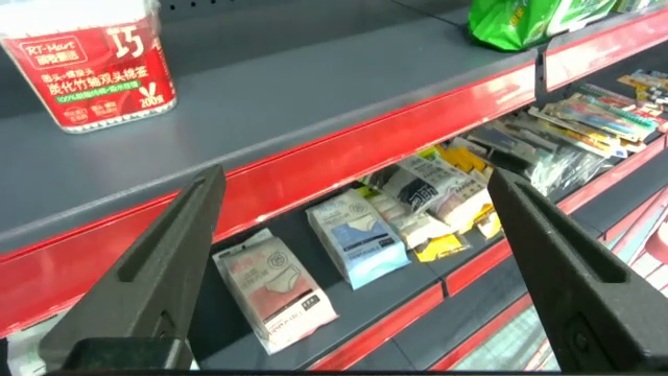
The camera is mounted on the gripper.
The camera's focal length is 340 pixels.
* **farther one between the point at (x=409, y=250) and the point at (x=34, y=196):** The point at (x=409, y=250)
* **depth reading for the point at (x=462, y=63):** 32.1 centimeters
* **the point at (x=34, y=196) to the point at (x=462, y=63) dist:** 34.4 centimeters
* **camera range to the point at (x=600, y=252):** 8.9 centimeters
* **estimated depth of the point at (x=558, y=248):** 9.3 centimeters
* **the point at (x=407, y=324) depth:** 62.2 centimeters
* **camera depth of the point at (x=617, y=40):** 40.5 centimeters
